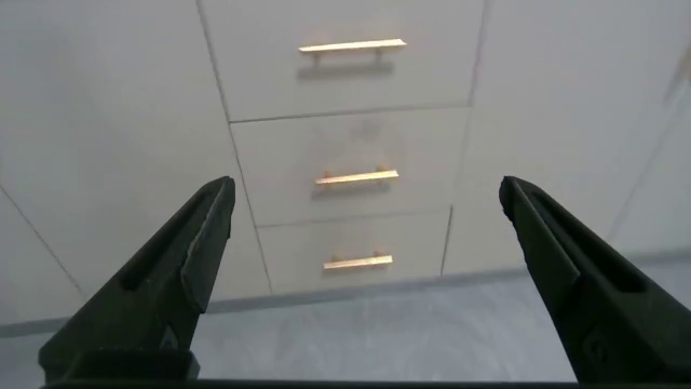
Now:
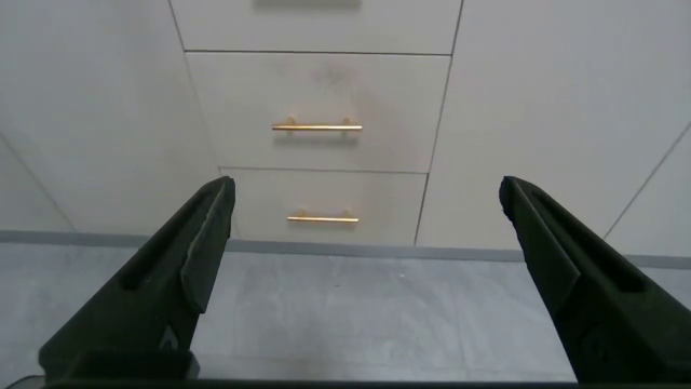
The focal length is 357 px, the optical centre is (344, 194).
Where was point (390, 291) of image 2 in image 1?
[423, 323]
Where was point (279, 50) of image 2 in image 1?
[320, 114]
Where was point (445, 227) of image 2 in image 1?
[468, 254]
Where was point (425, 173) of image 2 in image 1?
[450, 207]
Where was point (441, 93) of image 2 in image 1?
[462, 136]
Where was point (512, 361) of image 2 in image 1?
[551, 371]
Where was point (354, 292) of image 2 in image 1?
[389, 330]
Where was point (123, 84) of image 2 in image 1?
[167, 159]
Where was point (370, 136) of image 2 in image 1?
[403, 182]
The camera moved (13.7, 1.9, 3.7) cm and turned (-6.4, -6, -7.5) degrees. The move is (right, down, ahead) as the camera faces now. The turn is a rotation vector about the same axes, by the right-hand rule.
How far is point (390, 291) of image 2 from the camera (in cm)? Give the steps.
In image 1: (423, 323)
Lens distortion: small
Corrected for the turn = (423, 323) rotated by (6.4, 6, 7.5) degrees = (445, 294)
Parallax in x = 445 - 390 = 55 px
Pixels from centre = 445 - 344 = 101 px
Depth = (focal length × move right - pixels from centre × move ahead) / parallax = (357 × 13.7 - 101 × 3.7) / 55 = (4890.9 - 373.7) / 55 = 4517.2 / 55 = 82.1 cm
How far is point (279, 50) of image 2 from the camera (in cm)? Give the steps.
In image 1: (320, 114)
Lens distortion: small
Corrected for the turn = (320, 114) rotated by (6.4, 6, 7.5) degrees = (371, 71)
Parallax in x = 371 - 279 = 92 px
Pixels from centre = 371 - 344 = 27 px
Depth = (focal length × move right - pixels from centre × move ahead) / parallax = (357 × 13.7 - 27 × 3.7) / 92 = (4890.9 - 99.9) / 92 = 4791 / 92 = 52.1 cm
